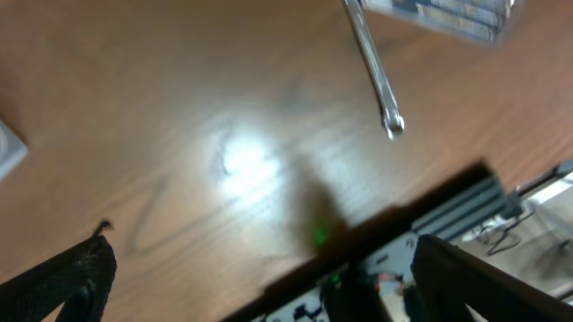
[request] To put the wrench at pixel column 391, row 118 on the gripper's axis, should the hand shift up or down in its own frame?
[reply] down
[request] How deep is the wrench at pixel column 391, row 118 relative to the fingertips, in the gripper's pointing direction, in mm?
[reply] about 217 mm
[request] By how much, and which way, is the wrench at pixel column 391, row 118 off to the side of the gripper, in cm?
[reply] 12.6 cm to the right
